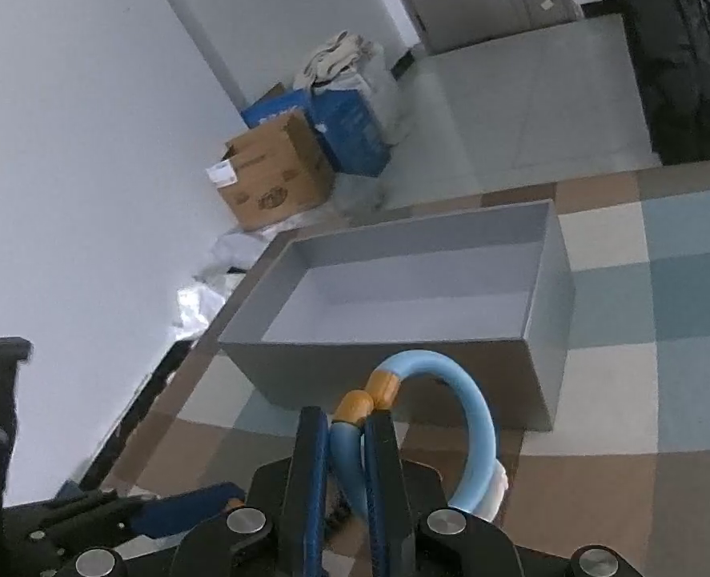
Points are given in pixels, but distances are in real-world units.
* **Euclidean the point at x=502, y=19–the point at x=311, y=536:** 2.64 m.
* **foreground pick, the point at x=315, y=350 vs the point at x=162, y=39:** The point at x=315, y=350.
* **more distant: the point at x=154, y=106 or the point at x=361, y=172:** The point at x=361, y=172.
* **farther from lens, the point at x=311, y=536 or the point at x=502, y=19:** The point at x=502, y=19.
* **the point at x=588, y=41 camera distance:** 1.74 m.
